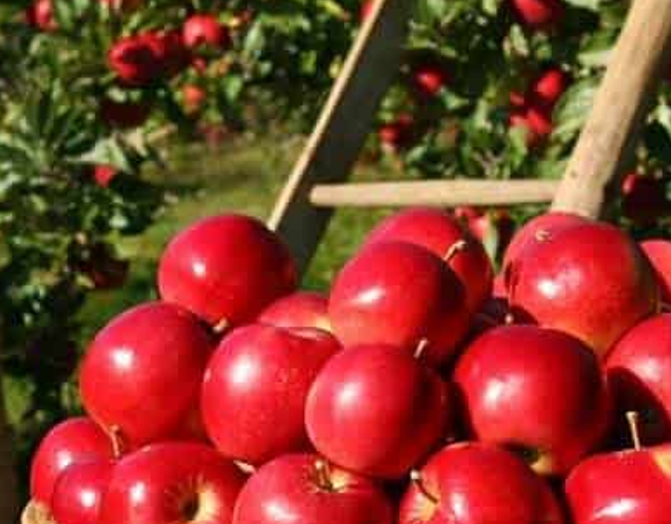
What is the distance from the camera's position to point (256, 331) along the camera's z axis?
1.44 m

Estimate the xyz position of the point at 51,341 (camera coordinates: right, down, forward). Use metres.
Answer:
(-0.64, 0.18, 3.69)

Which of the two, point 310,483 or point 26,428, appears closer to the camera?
point 310,483

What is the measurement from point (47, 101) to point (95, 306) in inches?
116

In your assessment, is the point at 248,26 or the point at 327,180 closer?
the point at 327,180

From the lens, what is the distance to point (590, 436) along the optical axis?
1.36 m

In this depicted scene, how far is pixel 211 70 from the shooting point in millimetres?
4066

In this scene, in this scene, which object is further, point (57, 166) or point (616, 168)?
point (57, 166)

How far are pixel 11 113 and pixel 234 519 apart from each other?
245 cm

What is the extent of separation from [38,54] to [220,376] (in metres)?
2.36

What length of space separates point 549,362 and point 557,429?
54 mm

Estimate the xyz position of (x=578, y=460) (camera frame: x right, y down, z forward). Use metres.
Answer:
(0.19, 0.16, 1.36)

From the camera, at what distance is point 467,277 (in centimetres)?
159

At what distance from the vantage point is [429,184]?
2844 millimetres

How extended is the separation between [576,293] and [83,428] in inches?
19.0

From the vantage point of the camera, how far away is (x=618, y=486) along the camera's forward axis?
1.27m

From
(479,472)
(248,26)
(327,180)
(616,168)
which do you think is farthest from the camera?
(248,26)

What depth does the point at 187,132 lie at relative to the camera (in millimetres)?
3808

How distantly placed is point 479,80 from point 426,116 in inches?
12.1

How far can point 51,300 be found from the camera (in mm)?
3635

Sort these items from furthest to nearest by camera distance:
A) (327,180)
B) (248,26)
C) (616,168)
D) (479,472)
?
(248,26)
(327,180)
(616,168)
(479,472)

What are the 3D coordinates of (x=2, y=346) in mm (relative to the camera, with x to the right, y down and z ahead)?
(-745, 190, 3663)

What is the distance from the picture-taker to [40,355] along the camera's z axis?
3699 millimetres
